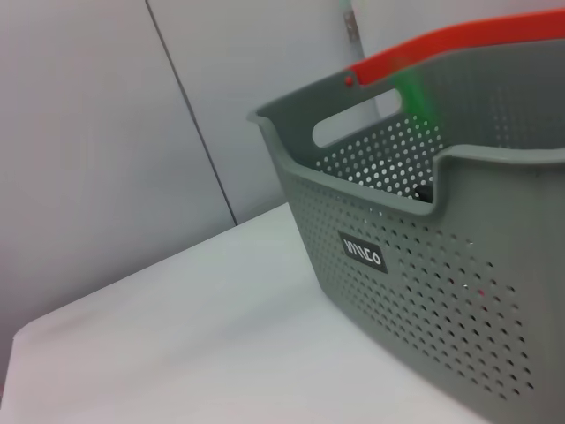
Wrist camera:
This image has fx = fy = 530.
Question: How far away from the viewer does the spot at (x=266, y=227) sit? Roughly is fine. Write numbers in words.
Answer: twenty-nine inches

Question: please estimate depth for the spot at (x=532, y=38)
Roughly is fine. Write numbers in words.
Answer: eighteen inches

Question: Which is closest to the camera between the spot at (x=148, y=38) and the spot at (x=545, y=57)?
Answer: the spot at (x=545, y=57)

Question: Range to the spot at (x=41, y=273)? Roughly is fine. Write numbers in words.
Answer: twenty-nine inches

